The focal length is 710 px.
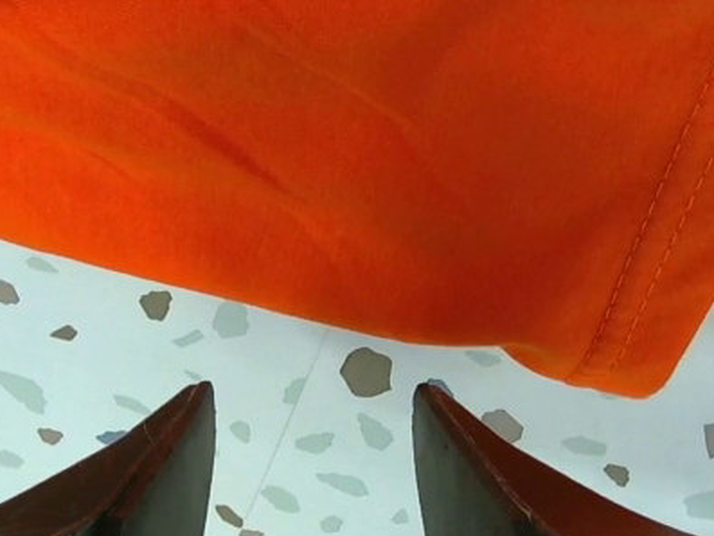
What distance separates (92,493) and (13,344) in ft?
0.492

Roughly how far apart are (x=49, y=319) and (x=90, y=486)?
13.1 cm

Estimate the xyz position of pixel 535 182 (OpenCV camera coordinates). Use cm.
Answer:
(3.5, -1.7, 14.3)

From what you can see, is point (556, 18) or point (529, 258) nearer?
point (556, 18)

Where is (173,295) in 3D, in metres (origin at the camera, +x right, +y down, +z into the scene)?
(-0.049, 0.008, 0.188)

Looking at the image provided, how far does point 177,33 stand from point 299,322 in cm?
8.2

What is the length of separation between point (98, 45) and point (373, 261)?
0.234 ft

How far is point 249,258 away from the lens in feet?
0.539

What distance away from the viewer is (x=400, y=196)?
0.151 meters

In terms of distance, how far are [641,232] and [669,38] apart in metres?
0.036

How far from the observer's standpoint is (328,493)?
230mm

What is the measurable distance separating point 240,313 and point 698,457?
0.128 meters

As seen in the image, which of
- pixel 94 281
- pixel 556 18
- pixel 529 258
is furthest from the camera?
pixel 94 281

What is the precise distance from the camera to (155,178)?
0.155 metres

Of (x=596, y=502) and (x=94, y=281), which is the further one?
(x=94, y=281)

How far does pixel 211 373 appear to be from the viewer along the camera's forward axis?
0.204 metres

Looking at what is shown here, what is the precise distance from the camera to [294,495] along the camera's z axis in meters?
0.235

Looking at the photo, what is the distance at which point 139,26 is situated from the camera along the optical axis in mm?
128

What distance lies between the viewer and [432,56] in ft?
0.435

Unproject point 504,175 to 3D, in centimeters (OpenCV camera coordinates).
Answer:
(2.9, -1.8, 14.4)

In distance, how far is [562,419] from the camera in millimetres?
190

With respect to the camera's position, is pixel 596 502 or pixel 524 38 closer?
pixel 596 502

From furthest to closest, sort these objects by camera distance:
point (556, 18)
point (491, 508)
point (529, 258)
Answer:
point (529, 258) > point (556, 18) > point (491, 508)
